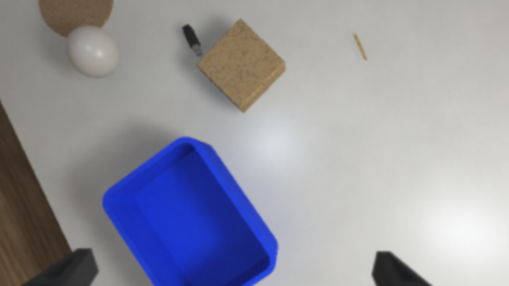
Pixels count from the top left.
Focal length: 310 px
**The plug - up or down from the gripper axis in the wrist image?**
up

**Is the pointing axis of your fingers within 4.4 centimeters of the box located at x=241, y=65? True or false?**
true

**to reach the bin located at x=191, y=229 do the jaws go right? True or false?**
false

